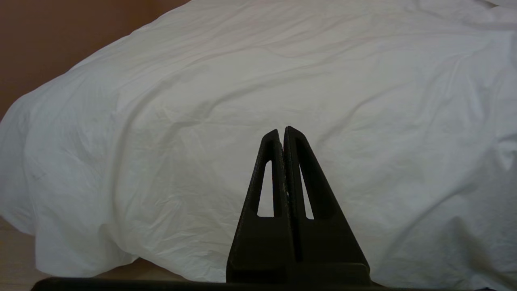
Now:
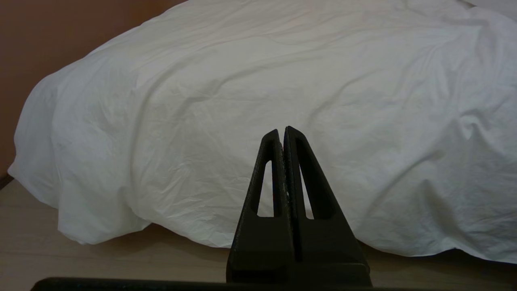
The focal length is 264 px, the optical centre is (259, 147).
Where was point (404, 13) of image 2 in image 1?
[417, 15]
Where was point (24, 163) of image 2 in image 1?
[0, 192]
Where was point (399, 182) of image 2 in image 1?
[424, 220]
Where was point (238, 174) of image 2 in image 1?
[234, 210]
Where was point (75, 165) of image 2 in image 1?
[51, 199]
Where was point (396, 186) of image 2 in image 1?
[421, 224]
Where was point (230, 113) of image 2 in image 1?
[224, 140]
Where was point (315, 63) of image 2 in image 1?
[321, 79]
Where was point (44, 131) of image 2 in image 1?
[18, 158]
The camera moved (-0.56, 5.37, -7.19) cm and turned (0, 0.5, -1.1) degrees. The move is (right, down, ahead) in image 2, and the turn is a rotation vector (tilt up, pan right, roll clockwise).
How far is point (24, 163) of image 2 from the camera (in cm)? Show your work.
Match in image 1: (0, 192)
Lens distortion: small
With the camera's turn undone = (0, 192) rotated by (0, -0.5, 1.1) degrees = (-5, 187)
Shift in x = -5 - 24 = -29 px
Pixels from centre = -5 - 259 = -264 px
Depth = (focal length * move right - pixels from centre * move ahead) / shift = (264 * (-0.56) - (-264) * (-7.19)) / (-29) = (-147.84 - 1898.16) / (-29) = -2046 / (-29) = 70.6 cm
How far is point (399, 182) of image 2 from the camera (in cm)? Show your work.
Match in image 1: (424, 220)
Lens distortion: small
With the camera's turn undone = (424, 220) rotated by (0, -0.5, 1.1) degrees = (419, 223)
Shift in y = 223 - 182 = 41 px
Pixels from centre = 223 - 147 = 76 px
Depth = (focal length * move down - pixels from centre * move ahead) / shift = (264 * 5.37 - 76 * (-7.19)) / 41 = (1417.68 - (-546.44)) / 41 = 1964.12 / 41 = 47.9 cm
